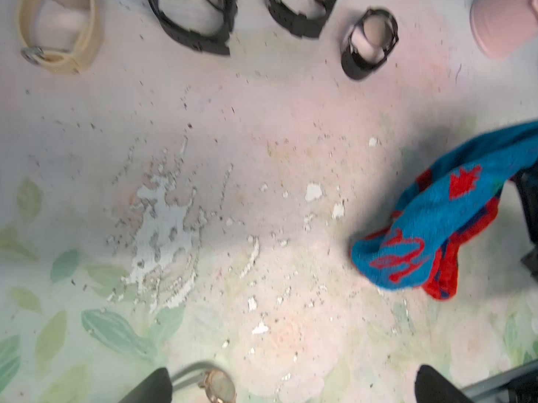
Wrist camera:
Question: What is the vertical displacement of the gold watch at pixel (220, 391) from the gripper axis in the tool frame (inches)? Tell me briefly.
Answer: Nudge it 5.3 inches down.

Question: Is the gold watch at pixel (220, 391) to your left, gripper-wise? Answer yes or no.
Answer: yes

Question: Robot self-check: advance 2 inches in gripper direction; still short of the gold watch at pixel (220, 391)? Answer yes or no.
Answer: yes

